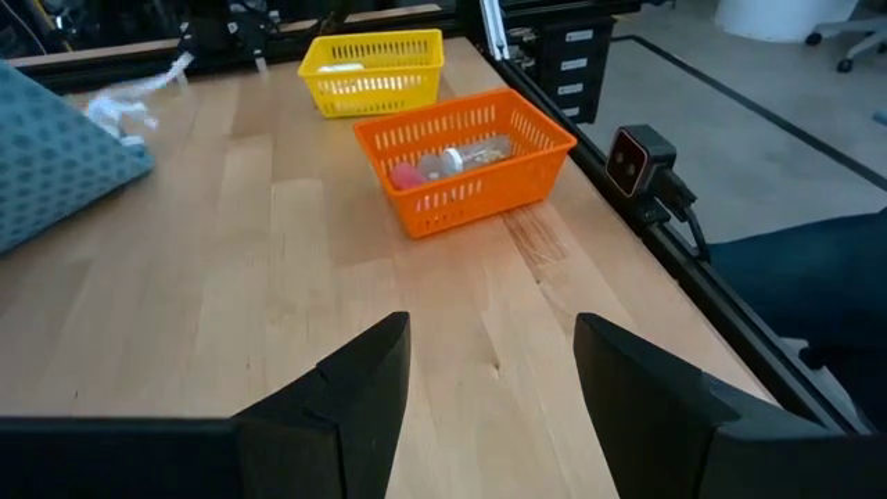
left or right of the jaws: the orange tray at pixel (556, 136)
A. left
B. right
B
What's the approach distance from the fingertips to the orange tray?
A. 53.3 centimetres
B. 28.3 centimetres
B
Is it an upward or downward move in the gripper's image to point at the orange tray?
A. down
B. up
B
